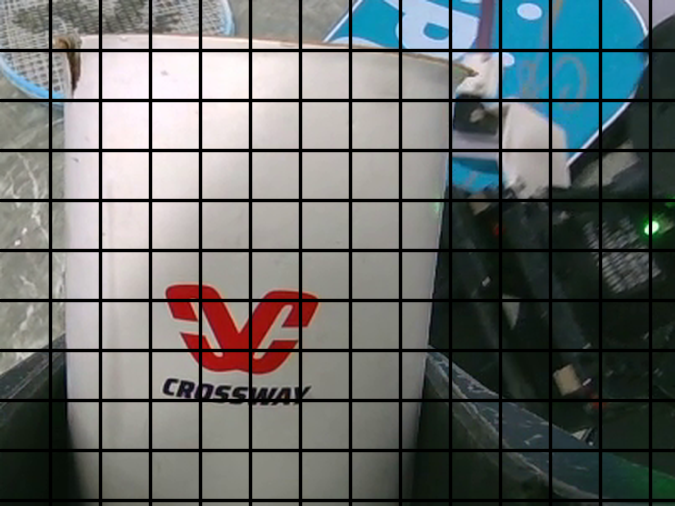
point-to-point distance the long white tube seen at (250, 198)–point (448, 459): 50 millimetres
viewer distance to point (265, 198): 83 millimetres
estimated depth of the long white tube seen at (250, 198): 83 millimetres
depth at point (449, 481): 99 millimetres
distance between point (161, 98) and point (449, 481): 68 millimetres
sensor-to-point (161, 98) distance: 82 millimetres
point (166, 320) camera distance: 86 millimetres
